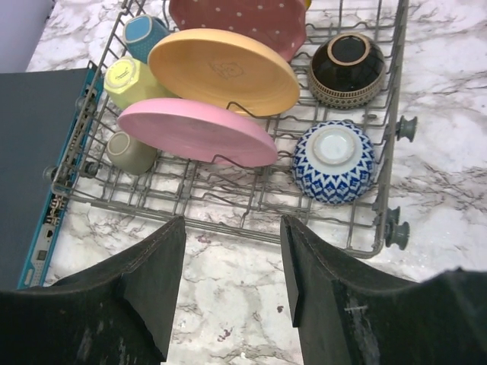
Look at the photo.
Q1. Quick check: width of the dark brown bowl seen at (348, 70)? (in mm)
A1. Looks like 104 mm.

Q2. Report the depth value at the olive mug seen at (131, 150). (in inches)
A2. Roughly 17.7 in.

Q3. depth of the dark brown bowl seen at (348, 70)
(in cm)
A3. I'd estimate 39.3 cm.

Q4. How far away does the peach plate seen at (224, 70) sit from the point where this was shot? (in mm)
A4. 399 mm from the camera.

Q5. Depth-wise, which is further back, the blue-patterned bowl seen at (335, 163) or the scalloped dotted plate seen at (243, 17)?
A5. the scalloped dotted plate

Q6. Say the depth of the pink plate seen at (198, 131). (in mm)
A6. Close to 383 mm.

